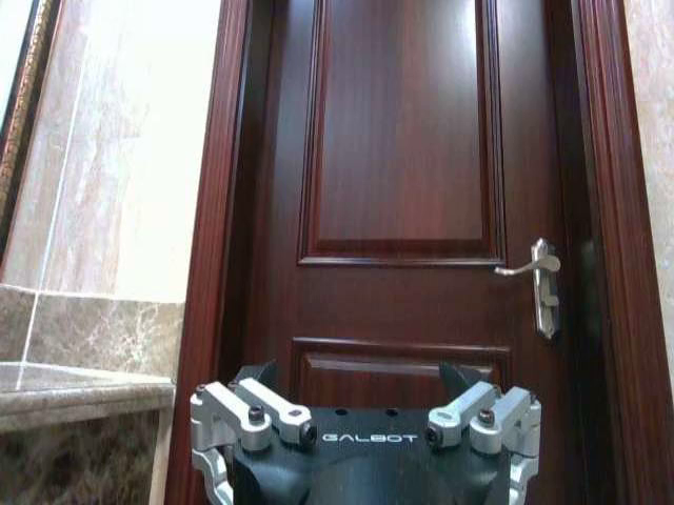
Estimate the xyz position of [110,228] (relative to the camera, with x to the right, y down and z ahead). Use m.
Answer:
(-0.516, -0.049, 0.761)

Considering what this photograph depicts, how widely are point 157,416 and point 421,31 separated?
849 millimetres

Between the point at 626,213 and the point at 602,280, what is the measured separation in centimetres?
9.1

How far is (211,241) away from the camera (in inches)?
27.46

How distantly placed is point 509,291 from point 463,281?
0.087 meters

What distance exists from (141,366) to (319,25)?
2.389 ft

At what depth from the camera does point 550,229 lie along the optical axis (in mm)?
683

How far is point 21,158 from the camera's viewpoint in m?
0.715

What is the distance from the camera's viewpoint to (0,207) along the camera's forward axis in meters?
0.673

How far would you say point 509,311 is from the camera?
0.673 meters

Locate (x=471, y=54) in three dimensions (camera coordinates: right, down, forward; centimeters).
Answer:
(29.7, -35.1, 78.4)

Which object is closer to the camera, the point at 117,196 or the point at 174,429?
the point at 174,429

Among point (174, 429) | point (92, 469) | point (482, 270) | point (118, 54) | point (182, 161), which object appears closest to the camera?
point (92, 469)

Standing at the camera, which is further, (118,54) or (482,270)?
(118,54)

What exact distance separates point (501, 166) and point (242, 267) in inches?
22.88

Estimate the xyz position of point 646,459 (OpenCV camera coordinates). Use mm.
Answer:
(445, 220, 501)

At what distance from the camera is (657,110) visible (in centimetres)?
58.8

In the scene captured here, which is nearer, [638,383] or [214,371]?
[638,383]

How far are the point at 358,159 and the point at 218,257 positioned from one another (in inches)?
13.74

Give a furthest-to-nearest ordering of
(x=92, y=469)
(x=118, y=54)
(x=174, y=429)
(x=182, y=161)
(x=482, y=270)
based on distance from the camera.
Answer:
1. (x=118, y=54)
2. (x=182, y=161)
3. (x=482, y=270)
4. (x=174, y=429)
5. (x=92, y=469)

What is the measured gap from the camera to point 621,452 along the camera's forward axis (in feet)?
1.695

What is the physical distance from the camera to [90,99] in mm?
843

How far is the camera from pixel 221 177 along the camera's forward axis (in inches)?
28.40
